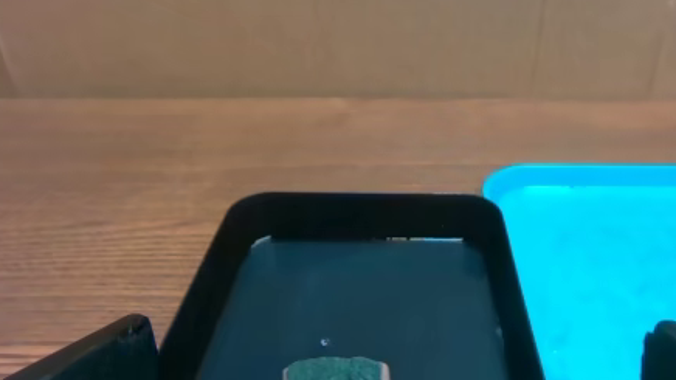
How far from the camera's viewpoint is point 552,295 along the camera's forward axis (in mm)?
316

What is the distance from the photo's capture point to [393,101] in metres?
0.594

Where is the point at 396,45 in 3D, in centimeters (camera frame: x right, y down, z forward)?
(6.9, -17.0, 58.2)

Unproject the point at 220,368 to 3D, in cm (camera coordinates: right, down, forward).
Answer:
(-6.3, 9.8, 29.3)

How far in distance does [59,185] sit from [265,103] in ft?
0.759

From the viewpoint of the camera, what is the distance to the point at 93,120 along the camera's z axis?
59.6 centimetres

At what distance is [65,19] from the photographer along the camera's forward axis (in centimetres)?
62.3

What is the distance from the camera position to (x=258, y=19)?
1.930 feet

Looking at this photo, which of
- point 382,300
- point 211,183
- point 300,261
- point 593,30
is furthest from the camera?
point 593,30

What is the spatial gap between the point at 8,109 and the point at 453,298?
1.921 ft

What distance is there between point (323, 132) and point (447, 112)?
14.4cm

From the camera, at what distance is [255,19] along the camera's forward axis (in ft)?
1.931

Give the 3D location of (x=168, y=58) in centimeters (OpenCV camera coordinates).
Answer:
(-20.2, -16.0, 62.9)

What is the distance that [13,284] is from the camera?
372 mm

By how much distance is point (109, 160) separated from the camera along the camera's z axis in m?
0.515

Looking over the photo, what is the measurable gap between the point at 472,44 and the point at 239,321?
16.34 inches

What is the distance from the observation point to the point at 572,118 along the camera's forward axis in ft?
1.744

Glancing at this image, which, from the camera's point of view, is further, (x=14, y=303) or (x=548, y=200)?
(x=548, y=200)

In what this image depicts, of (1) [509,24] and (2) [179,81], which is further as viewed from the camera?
(2) [179,81]

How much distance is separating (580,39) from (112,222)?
0.517m

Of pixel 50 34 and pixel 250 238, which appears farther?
pixel 50 34

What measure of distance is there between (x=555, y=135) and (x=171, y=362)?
0.415 metres

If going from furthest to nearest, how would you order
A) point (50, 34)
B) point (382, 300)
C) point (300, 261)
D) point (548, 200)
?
point (50, 34)
point (548, 200)
point (300, 261)
point (382, 300)
